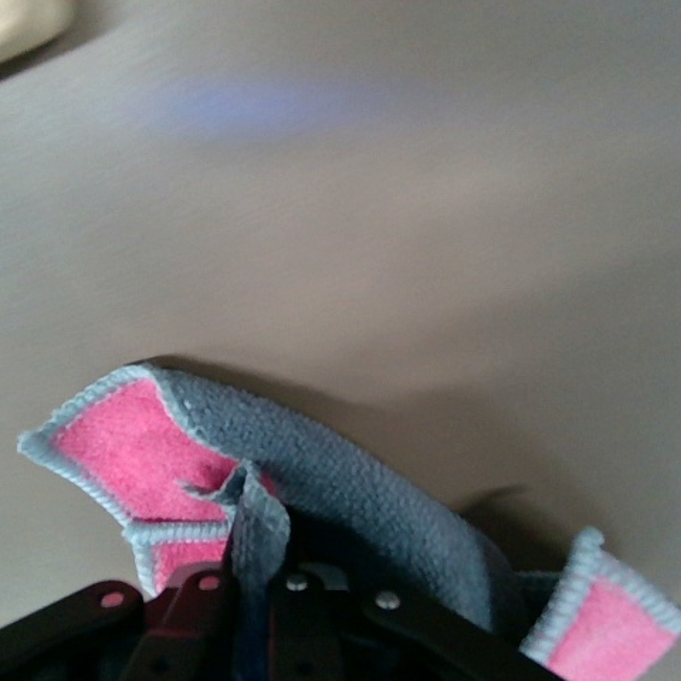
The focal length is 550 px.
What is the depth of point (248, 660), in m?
0.117
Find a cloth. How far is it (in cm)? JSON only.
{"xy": [193, 460], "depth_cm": 13.6}
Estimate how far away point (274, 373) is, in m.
0.135
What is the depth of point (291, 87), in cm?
10.3
